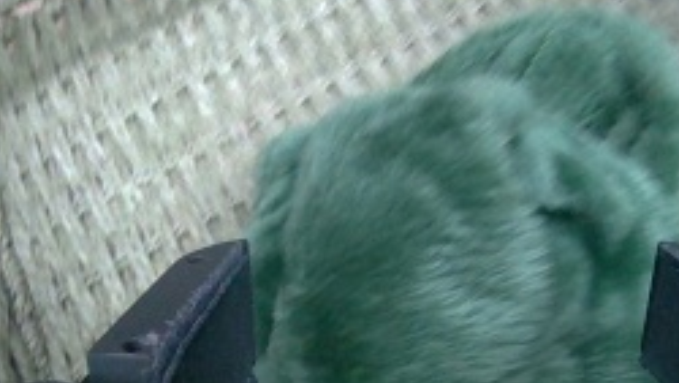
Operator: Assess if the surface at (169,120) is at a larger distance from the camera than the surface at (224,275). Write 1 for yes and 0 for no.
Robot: 1
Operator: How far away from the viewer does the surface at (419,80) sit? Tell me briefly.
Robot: The depth is 0.199m.
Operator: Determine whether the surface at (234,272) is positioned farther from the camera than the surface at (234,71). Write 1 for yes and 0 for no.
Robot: 0
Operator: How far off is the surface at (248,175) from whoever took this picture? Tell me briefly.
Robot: That's 0.207m.
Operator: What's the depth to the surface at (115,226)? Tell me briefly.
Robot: It's roughly 0.211m from the lens.
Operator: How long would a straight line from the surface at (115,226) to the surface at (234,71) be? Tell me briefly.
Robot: approx 0.069m
